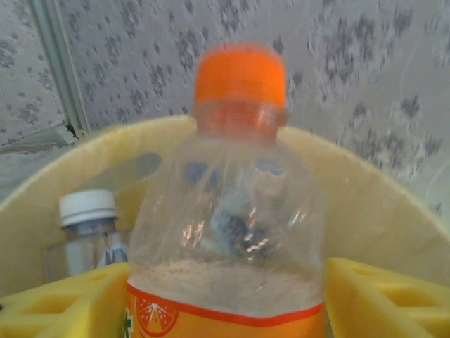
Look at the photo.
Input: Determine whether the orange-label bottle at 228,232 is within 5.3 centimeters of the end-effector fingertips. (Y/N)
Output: Y.
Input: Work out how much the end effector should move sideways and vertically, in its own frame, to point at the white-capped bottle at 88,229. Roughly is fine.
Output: Aligning the claw with the white-capped bottle at 88,229 in gripper coordinates takes 9 centimeters left and 3 centimeters down.
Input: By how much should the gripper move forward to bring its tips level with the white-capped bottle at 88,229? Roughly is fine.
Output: 7 centimeters more.
